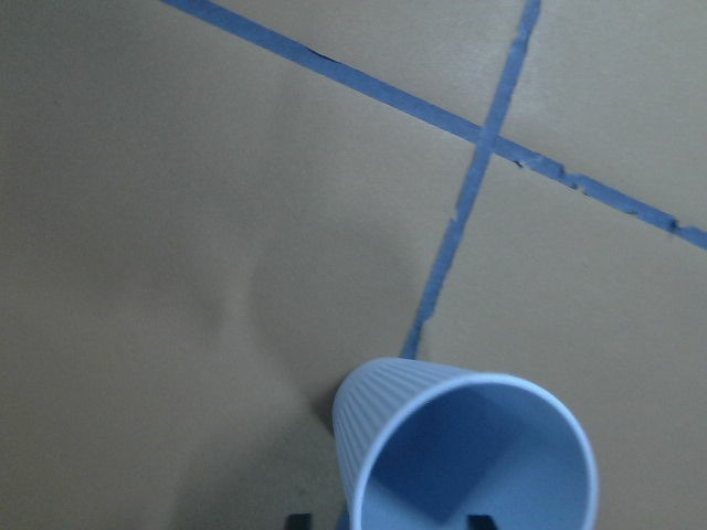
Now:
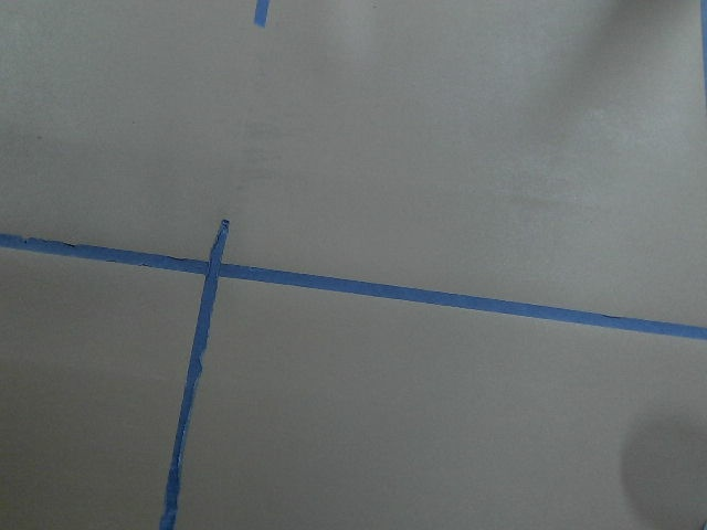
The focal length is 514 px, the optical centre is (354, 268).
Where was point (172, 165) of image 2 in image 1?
out of view
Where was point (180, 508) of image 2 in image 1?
out of view
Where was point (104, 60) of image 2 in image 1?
out of view
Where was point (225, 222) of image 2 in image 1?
out of view
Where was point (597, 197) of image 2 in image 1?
out of view
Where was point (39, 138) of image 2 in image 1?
out of view
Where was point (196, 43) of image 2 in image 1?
out of view
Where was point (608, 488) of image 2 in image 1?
[228, 288]
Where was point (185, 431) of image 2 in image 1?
out of view
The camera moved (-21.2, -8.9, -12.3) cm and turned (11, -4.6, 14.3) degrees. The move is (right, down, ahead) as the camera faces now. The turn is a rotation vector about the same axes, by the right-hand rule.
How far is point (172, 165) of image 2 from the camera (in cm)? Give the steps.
In image 1: out of view, so can't triangulate
Depth by eye ≈ 38.6 cm
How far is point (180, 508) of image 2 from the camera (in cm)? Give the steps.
In image 1: out of view, so can't triangulate
Depth by eye ≈ 33.4 cm
